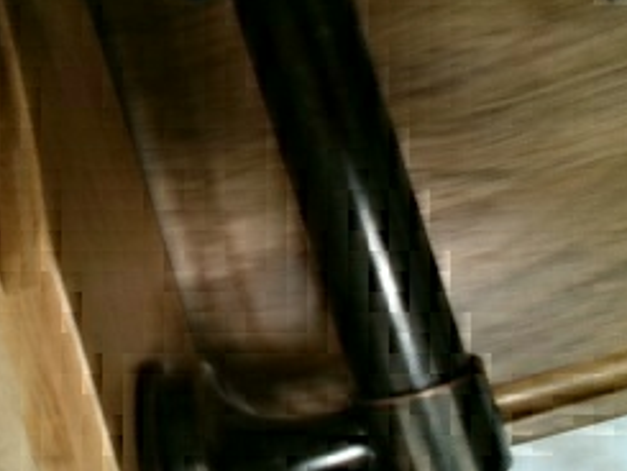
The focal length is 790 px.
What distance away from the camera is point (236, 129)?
21.3 centimetres

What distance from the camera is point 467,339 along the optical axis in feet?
0.71

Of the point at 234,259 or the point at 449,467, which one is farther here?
the point at 234,259

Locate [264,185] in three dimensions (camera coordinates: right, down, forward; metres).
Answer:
(-0.013, -0.014, 0.214)

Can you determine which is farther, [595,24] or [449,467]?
[595,24]

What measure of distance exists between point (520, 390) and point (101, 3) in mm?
154

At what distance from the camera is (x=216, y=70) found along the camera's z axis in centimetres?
21.2

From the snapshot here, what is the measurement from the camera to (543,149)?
0.21 m

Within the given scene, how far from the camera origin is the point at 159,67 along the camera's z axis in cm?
21.2

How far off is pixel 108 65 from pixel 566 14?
0.12 m

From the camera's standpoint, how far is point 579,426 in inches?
8.70

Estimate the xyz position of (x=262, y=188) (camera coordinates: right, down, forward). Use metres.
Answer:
(-0.014, -0.013, 0.214)

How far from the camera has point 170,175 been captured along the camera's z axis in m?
0.21

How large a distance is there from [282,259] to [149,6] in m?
0.08

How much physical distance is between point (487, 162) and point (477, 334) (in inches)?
1.81

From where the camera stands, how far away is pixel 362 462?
6.26 inches

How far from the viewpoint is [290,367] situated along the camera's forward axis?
21.8 centimetres

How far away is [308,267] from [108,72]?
7.5 centimetres

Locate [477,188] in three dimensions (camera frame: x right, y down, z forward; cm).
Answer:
(4.4, -1.3, 21.5)

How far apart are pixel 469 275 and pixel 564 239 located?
2.6 cm
